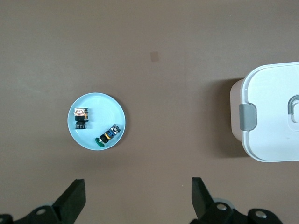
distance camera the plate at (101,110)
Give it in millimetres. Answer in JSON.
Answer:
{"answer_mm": 584}
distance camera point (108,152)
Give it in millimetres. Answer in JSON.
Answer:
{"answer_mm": 599}
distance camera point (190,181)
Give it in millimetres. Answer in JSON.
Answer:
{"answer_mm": 602}
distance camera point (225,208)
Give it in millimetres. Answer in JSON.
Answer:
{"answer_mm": 102}
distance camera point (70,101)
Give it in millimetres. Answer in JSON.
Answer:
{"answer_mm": 586}
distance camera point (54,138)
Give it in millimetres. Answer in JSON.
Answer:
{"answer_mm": 598}
